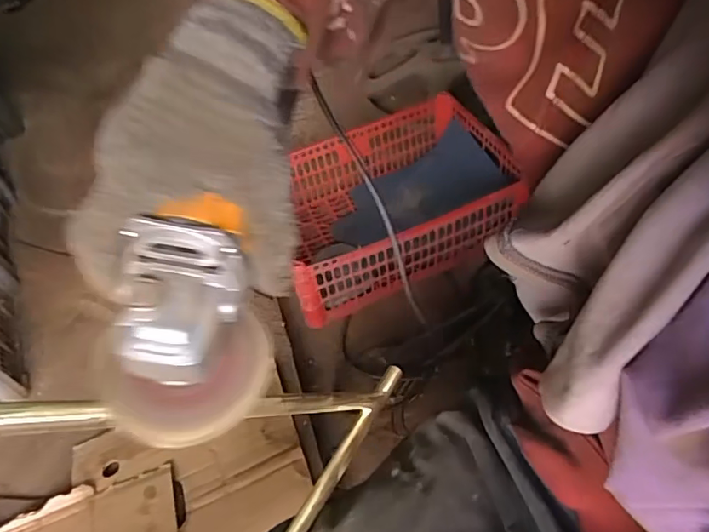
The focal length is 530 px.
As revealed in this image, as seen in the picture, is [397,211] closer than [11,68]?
Yes

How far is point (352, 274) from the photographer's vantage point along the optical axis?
0.88m

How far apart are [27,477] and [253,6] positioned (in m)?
0.82

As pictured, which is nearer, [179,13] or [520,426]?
[520,426]

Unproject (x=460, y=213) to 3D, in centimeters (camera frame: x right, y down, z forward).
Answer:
(17.2, -8.4, 86.5)

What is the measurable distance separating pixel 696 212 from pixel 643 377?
6.3 cm

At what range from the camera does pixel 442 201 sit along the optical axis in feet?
3.37

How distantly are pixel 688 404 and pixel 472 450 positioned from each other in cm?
29.9

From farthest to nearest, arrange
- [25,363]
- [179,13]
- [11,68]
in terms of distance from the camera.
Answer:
[179,13]
[11,68]
[25,363]

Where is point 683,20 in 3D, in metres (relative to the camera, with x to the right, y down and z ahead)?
(0.138, -0.102, 0.226)

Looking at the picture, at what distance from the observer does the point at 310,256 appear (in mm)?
1010

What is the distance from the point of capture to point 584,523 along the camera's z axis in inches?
13.99

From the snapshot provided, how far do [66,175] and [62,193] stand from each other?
0.05 metres

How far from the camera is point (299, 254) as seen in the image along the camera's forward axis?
101.0 cm

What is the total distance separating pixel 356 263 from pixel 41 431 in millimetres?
569

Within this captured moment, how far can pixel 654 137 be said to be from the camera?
0.23m

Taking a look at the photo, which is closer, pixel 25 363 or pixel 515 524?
pixel 515 524

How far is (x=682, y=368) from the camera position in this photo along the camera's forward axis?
18.1 centimetres

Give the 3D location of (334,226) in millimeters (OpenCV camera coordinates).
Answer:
(-39, -76, 1055)

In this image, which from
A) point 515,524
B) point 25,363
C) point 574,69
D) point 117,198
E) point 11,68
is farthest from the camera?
point 11,68

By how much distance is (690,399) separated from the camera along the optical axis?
171 millimetres

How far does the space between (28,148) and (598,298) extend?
142.0cm

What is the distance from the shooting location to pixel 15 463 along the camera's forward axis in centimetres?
82.6
